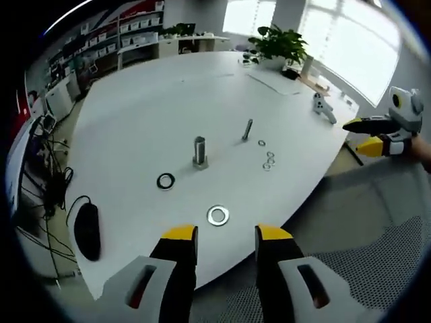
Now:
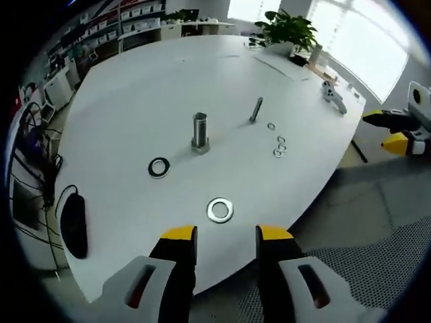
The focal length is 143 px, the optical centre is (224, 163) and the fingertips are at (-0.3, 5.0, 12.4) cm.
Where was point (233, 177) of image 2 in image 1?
[229, 188]
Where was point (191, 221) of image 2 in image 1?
[192, 223]
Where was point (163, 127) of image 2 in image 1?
[167, 146]
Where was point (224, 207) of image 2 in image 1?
[221, 213]
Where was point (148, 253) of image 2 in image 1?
[149, 253]
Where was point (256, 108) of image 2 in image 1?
[248, 128]
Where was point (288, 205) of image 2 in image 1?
[278, 211]
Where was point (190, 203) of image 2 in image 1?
[192, 210]
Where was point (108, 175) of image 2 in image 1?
[119, 188]
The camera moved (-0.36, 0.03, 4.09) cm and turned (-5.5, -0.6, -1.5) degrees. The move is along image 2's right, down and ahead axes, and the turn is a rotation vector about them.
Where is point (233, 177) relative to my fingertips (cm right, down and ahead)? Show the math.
Same point in image 1: (229, 188)
Lens distortion: small
With the camera's turn undone = (229, 188) rotated by (5.5, 0.6, 1.5) degrees = (230, 174)
Parallax in x = 230 - 233 = -3 px, too small to triangulate
Depth: about 21.4 cm
Right of the camera = (x - centre x) * depth / focal length = (233 - 224) * 21.4 / 143 = 1.3 cm
Down from the camera = (y - centre y) * depth / focal length = (177 - 163) * 21.4 / 143 = 2.1 cm
From the fingertips = (right, down, depth) - fingertips = (1.3, 2.1, 21.4) - (-0.3, 5.0, 12.4) = (1.6, -2.9, 9.0) cm
Is that point where the fingertips would close? no
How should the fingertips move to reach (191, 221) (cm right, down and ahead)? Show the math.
Same point in image 1: (192, 223)
Lens distortion: too large to triangulate
Depth: about 17.4 cm
Right of the camera: about -4.3 cm
Down from the camera: about 7.7 cm
From the fingertips = (right, down, depth) - fingertips = (-4.3, 7.7, 17.4) - (-0.3, 5.0, 12.4) = (-4.0, 2.7, 5.0) cm
Is that point where the fingertips would close? no
